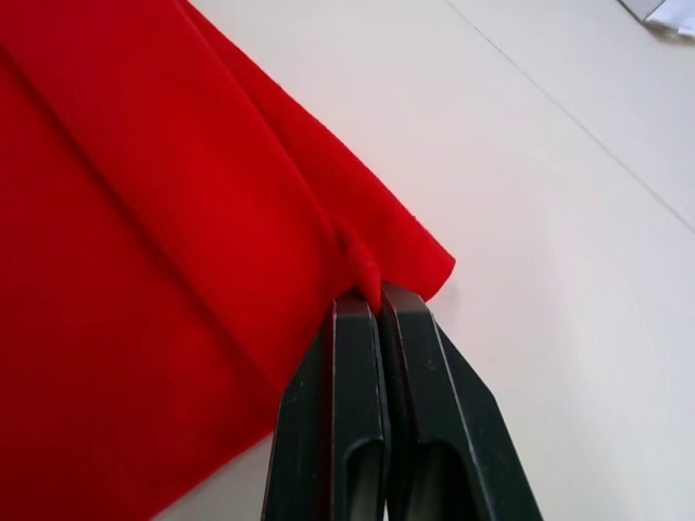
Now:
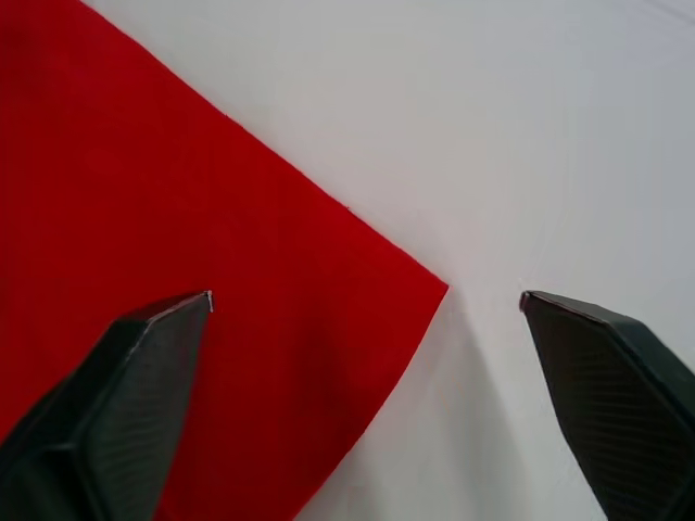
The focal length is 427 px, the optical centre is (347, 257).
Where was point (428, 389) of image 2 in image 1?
hidden
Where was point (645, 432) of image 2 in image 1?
on the gripper
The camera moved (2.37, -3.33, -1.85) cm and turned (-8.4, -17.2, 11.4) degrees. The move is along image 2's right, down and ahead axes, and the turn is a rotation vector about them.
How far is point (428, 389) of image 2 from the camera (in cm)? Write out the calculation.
Match in image 1: hidden, so can't triangulate
Depth ~ 12.0 cm
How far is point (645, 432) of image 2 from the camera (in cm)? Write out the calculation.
Match in image 1: it moves with the camera, so can't triangulate
Depth ~ 6.0 cm
